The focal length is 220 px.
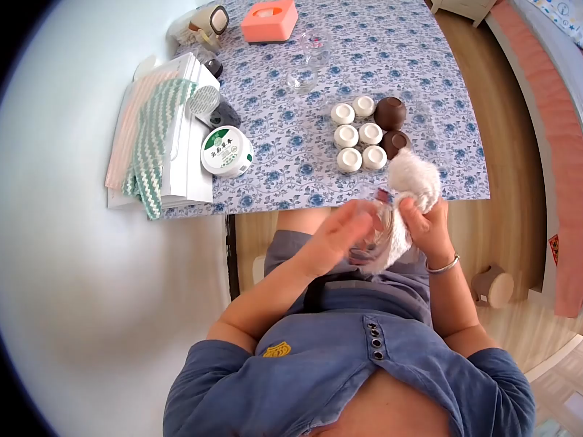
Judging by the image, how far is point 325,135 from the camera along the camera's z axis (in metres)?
0.41

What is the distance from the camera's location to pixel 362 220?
0.24 meters

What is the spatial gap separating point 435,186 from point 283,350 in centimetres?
23.9

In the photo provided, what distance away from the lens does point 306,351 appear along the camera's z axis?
0.19 metres

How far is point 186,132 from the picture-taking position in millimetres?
352

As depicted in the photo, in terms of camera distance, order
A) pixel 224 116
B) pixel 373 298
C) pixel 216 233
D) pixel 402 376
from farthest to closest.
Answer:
pixel 216 233
pixel 224 116
pixel 373 298
pixel 402 376

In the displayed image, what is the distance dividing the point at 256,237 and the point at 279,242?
607 mm

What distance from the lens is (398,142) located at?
349 mm

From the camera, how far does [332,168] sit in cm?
40.5

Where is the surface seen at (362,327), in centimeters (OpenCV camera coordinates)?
(7.8, 12.5, 22.4)

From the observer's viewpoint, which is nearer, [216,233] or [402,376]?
[402,376]

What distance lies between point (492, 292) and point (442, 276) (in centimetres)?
97.2

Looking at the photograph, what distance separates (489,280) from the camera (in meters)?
0.82

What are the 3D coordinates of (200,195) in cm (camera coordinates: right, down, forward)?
(-17.9, -4.4, 41.2)

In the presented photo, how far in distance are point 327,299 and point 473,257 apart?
43.98 inches

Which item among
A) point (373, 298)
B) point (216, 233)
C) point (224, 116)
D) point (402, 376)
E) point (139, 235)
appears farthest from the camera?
point (216, 233)

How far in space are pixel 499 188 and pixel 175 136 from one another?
1.61 m

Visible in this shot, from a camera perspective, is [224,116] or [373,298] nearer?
[373,298]

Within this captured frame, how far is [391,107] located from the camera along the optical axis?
34.3 cm

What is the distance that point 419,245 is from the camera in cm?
24.0

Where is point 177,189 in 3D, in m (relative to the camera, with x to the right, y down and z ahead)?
(-0.189, -0.046, 0.331)

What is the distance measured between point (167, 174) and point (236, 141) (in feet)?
0.46
